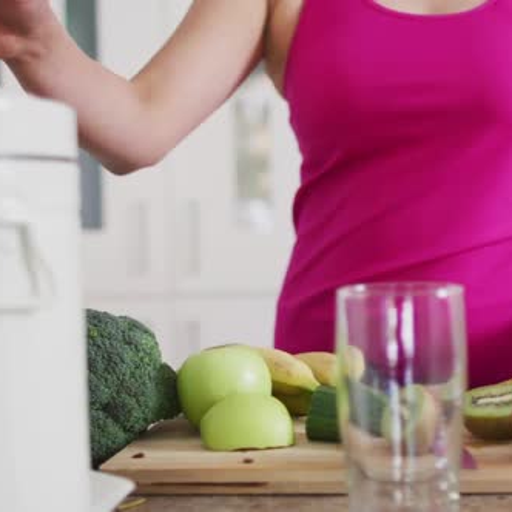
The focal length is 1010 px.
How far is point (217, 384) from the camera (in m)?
0.882
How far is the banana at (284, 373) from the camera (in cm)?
93.9
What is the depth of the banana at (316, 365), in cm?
97.9
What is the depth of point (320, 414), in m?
0.832
